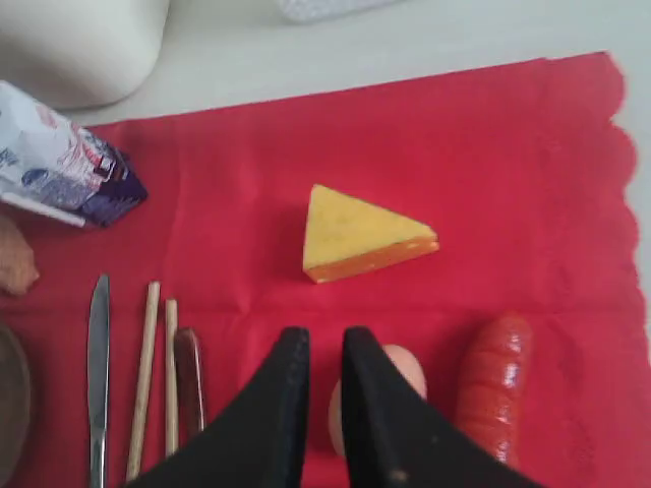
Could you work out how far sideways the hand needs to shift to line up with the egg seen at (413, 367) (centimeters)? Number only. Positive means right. +4.2
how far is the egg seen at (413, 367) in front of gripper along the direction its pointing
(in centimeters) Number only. 9.5
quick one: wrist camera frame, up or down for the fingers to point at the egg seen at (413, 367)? down
